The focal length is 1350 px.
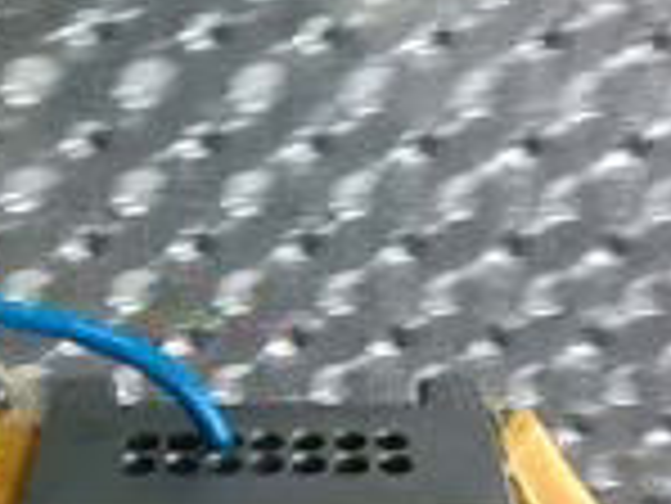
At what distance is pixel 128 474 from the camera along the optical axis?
117 mm

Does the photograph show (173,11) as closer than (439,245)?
Yes

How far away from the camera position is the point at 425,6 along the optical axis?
238 mm

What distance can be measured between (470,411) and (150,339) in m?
0.139

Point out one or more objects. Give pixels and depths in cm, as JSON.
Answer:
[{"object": "connector", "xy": [267, 492], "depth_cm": 11.4}]

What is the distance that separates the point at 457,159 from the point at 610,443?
0.073 m

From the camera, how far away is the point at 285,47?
9.32 inches

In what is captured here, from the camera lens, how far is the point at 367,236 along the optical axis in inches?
10.02

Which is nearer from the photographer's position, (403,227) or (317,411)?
(317,411)

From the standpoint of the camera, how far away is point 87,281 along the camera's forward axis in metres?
0.249

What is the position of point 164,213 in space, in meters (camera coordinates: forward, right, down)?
(0.246, -0.031, -0.007)

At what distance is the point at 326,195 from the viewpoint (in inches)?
9.83

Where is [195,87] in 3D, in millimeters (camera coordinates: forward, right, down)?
(237, -25, -29)

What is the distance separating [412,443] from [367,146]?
131mm

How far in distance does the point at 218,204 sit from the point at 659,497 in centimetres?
11.7

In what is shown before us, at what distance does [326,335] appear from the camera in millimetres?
262

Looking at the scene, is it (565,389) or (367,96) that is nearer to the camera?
(367,96)

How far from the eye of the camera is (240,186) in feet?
0.806
